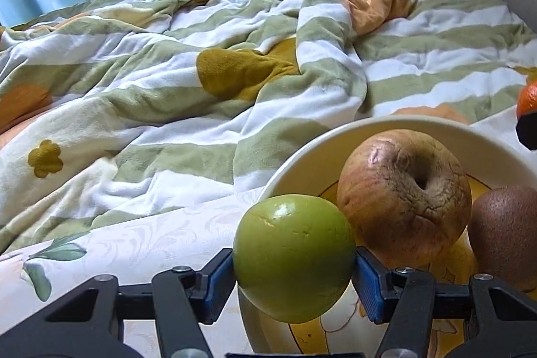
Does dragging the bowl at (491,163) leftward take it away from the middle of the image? no
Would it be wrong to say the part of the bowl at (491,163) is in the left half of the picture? yes
